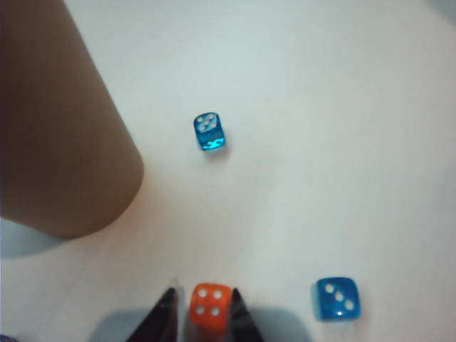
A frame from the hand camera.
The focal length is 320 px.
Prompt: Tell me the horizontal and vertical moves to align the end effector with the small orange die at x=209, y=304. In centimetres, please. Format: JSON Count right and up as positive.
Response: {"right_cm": 0.2, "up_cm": -0.5}

